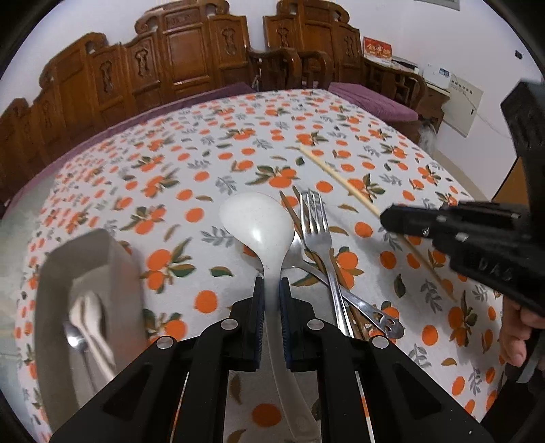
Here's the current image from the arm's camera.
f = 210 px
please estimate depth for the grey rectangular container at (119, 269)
approx. 13.6 centimeters

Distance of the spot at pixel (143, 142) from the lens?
approx. 35.0 centimeters

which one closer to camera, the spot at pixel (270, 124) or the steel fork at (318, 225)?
the steel fork at (318, 225)

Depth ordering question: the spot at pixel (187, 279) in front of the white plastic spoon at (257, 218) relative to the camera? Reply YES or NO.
NO

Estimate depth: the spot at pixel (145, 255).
approx. 19.1 centimeters

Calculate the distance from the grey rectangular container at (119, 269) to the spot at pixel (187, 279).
approx. 6.3 centimeters

